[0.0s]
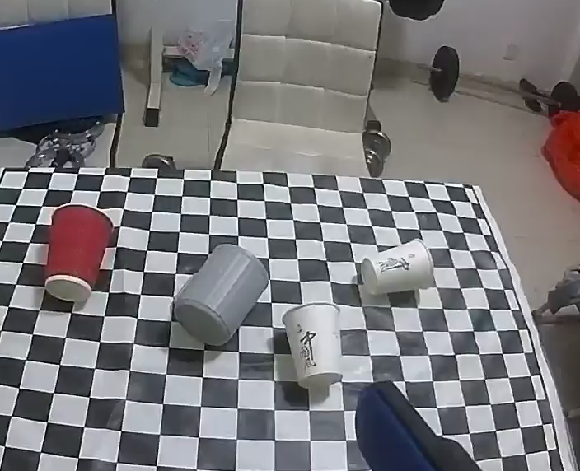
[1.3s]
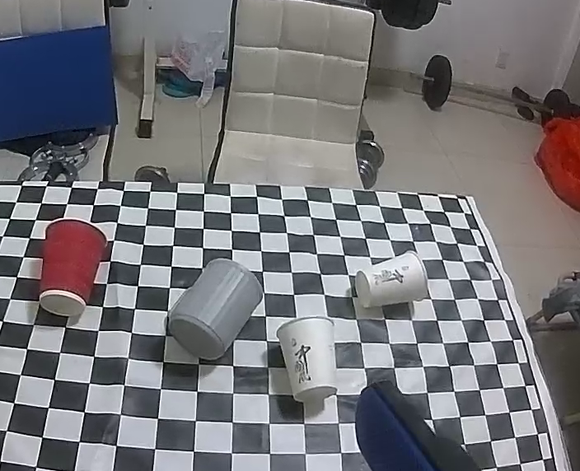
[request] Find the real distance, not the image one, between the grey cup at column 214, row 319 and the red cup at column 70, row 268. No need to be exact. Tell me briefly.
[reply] 0.2 m
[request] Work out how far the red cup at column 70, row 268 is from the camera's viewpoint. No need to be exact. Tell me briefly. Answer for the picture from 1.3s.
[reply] Approximately 0.6 m.
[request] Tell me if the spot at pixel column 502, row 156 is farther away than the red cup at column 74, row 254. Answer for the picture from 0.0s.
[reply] yes
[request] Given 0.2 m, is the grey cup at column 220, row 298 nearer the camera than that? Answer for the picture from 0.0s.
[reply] no
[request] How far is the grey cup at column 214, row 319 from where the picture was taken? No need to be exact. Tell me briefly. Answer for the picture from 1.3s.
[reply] 0.6 m.
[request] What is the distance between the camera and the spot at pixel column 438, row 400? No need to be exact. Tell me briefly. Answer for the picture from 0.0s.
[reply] About 0.6 m.
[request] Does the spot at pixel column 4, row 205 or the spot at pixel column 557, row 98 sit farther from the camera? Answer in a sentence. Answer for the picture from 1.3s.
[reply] The spot at pixel column 557, row 98 lies farther out.
